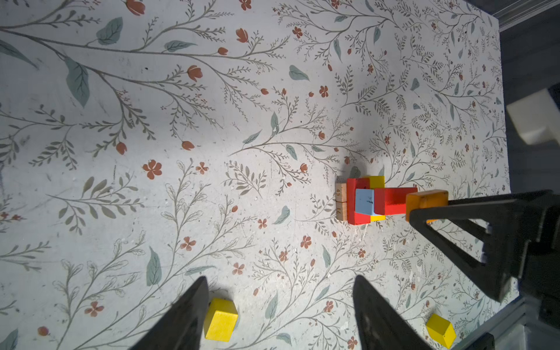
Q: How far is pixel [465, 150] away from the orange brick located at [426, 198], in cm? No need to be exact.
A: Straight-line distance, pixel [465, 150] to the orange brick located at [426, 198]: 37 centimetres.
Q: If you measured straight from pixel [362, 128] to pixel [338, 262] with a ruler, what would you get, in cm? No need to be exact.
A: Pixel [362, 128] and pixel [338, 262] are 20 centimetres apart.
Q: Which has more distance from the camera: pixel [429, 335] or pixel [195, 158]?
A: In terms of distance to the camera, between pixel [195, 158] and pixel [429, 335] the larger belongs to pixel [429, 335].
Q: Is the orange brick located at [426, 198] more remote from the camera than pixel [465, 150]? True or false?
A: False.
